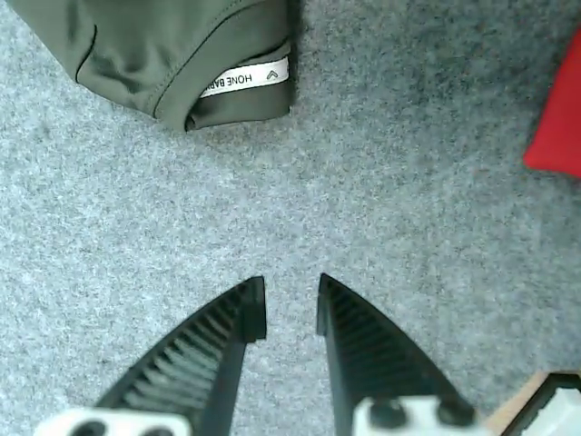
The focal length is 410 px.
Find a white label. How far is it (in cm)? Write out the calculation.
Position in the image: (263, 74)
Endpoints: (209, 85), (287, 69)
Apparent size = sqrt((287 - 209)**2 + (85 - 69)**2) = 80 px
Physical size ~ 3.8 cm
Distance from the camera = focal length * physical size / apparent size = 410 * 3.8 / 80 = 19.5 cm
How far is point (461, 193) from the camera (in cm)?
20.8
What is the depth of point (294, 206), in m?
0.231
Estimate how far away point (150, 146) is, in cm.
24.4
